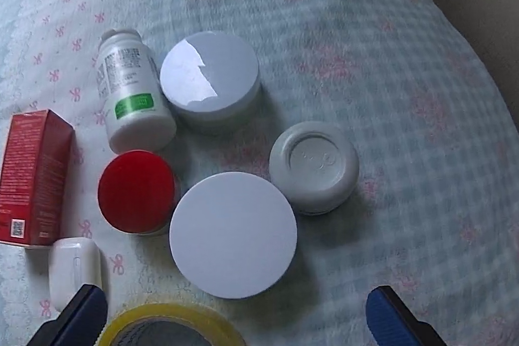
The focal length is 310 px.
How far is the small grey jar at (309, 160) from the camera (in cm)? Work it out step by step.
Physical size ≈ 5.5 cm
Edge pixels: (285, 131), (344, 202)
Size in the image = √((344 - 285)² + (202 - 131)²) = 92 px
Distance from the camera = focal length · physical size / size in the image = 310 · 5.5 / 92 = 18.5 cm
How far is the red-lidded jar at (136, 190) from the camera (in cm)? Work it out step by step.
Physical size ≈ 5.1 cm
Edge pixels: (134, 233), (139, 150)
Size in the image = √((139 - 134)² + (233 - 150)²) = 83 px
Distance from the camera = focal length · physical size / size in the image = 310 · 5.1 / 83 = 19.0 cm
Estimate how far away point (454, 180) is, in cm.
20.4
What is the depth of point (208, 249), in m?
0.157
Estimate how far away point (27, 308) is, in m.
0.202
